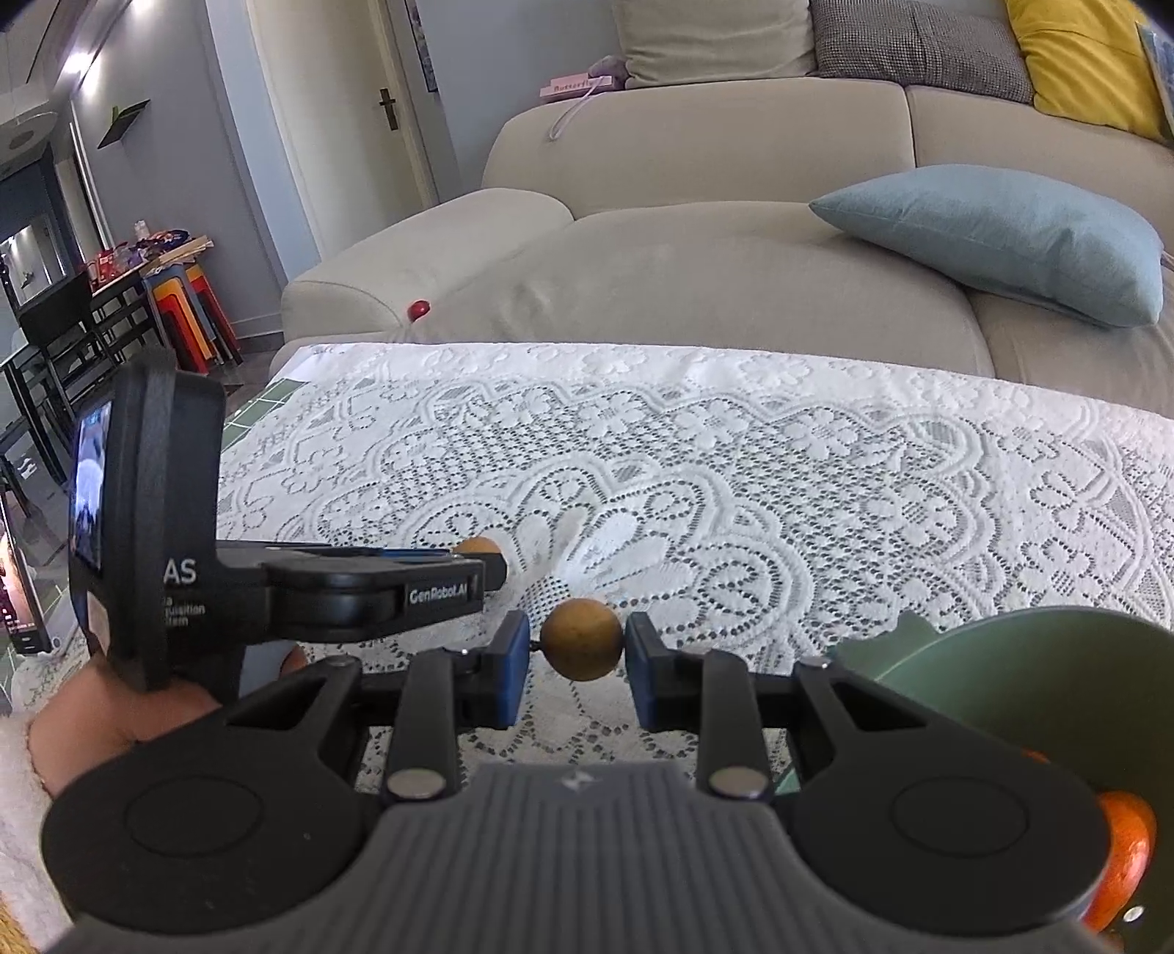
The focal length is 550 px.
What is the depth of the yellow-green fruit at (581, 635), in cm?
14.8
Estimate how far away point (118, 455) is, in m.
0.09
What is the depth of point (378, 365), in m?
0.57
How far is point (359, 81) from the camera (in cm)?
203.0
